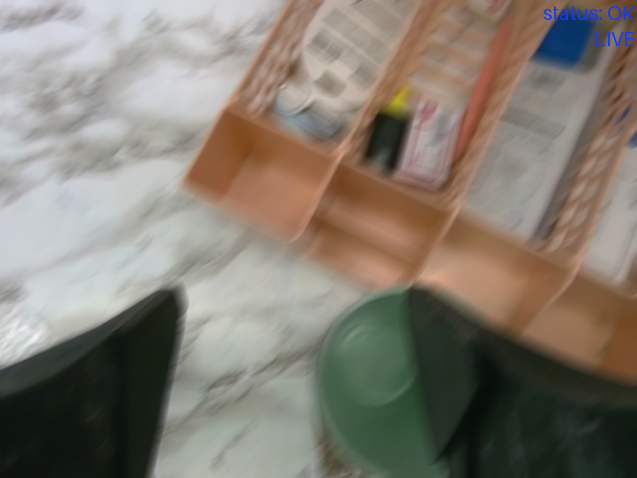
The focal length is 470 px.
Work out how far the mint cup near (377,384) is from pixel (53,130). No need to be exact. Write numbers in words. thirty-four centimetres
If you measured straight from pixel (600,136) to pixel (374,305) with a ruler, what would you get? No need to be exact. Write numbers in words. twenty-three centimetres
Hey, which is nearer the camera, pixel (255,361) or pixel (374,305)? pixel (374,305)
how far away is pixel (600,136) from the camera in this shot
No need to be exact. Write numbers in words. thirty-four centimetres
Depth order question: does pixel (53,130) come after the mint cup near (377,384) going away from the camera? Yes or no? yes
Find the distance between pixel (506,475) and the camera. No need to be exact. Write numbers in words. eight centimetres
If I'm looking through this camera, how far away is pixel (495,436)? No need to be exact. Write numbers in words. eight centimetres
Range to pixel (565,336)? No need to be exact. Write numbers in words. thirty-six centimetres
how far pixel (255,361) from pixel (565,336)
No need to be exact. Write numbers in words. twenty-four centimetres
